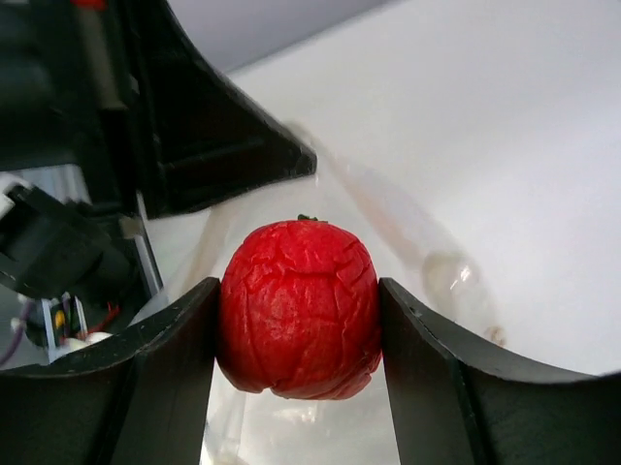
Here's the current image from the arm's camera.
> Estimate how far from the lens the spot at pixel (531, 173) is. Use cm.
42.0
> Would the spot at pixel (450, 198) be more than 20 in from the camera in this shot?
no
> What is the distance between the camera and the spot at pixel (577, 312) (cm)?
34.6
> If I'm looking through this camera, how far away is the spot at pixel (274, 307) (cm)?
11.5
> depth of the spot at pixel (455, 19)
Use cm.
55.6
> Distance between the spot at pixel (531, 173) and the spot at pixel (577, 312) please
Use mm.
158
